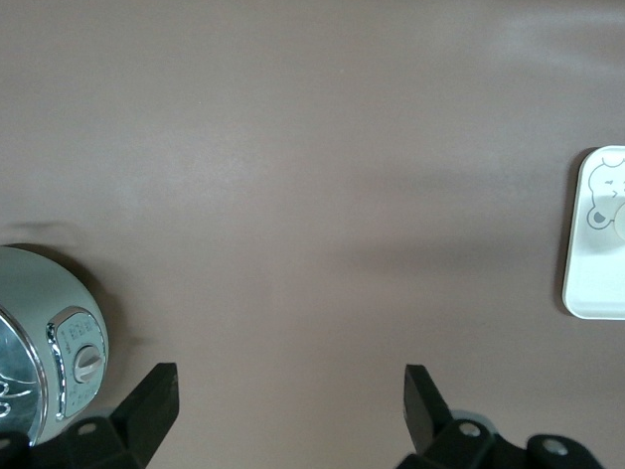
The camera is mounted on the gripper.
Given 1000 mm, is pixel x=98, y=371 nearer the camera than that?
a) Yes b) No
a
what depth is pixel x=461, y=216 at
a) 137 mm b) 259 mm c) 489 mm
c
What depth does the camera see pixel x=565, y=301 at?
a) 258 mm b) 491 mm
b
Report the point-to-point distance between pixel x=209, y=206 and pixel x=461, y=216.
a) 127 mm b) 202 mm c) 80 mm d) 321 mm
d
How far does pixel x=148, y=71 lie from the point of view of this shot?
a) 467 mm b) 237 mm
a
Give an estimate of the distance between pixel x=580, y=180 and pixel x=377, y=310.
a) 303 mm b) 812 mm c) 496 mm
a
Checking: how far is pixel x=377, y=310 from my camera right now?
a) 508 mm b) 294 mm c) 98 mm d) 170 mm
a
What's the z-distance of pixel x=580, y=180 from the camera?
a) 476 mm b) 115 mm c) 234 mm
a
